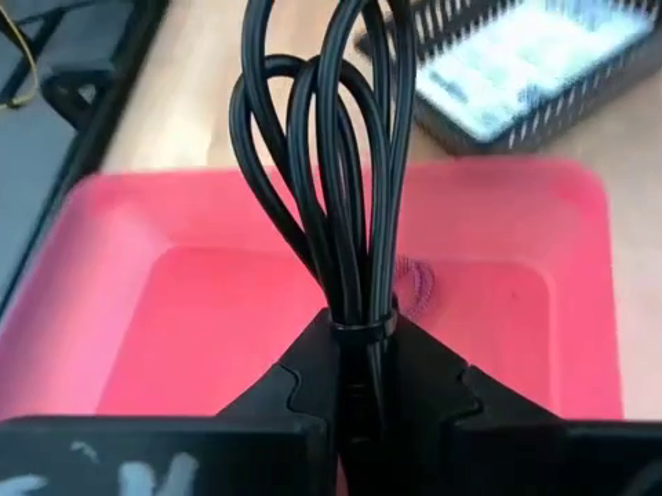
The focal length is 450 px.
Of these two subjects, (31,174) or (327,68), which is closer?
(327,68)

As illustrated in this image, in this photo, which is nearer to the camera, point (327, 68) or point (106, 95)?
point (327, 68)

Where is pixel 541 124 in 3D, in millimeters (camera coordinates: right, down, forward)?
(99, -58, 213)

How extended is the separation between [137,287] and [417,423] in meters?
0.23

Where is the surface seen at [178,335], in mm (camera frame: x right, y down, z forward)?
(-87, 50, 252)

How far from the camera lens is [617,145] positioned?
22.5cm

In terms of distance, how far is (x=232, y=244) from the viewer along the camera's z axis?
0.27m

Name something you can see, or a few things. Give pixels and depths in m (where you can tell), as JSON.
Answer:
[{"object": "pink bin", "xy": [219, 298], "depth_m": 0.255}, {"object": "black coiled cable", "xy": [337, 164]}]

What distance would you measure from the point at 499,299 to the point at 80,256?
21.4 cm

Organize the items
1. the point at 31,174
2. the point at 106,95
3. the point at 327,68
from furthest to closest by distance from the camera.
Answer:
the point at 31,174
the point at 106,95
the point at 327,68

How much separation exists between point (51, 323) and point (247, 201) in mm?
116

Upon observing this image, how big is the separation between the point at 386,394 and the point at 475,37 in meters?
0.24

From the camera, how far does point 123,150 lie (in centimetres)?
35.7

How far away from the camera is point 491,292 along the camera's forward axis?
0.686 ft

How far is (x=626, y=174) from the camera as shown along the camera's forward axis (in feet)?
0.71

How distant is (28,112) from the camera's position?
2.11 meters

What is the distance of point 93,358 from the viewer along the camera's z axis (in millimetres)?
238

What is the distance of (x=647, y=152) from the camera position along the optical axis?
21.8cm
